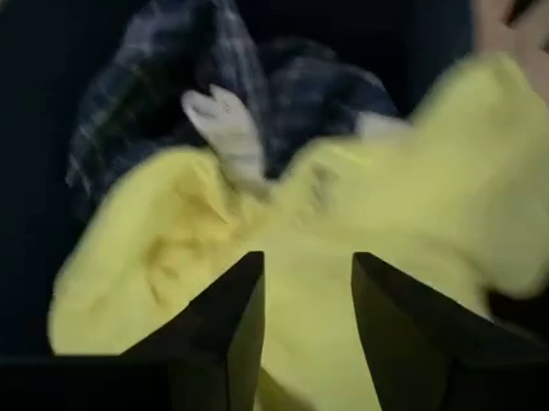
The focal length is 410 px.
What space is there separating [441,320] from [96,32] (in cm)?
36.4

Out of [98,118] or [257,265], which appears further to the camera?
[98,118]

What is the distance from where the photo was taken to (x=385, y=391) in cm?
8.6

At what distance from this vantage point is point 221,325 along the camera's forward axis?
0.07 metres

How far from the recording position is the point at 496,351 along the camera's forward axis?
0.06m

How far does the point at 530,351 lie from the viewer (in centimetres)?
6.0

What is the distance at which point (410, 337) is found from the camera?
0.07m

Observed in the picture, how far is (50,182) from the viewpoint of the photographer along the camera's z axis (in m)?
0.33

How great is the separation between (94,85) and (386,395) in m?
0.34

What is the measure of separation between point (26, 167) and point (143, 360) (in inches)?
12.97

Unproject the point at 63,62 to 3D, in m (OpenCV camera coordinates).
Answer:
(-0.167, -0.113, 0.323)

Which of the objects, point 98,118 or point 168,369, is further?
point 98,118

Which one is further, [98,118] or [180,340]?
[98,118]

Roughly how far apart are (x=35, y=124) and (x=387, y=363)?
0.32 meters

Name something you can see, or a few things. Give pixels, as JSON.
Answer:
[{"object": "blue plaid garment", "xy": [181, 84]}, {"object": "yellow garment", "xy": [373, 224]}]

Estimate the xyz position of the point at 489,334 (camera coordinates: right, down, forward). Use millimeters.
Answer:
(34, 20, 65)

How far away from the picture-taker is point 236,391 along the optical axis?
0.220 feet

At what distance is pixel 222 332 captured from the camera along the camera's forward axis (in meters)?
0.07
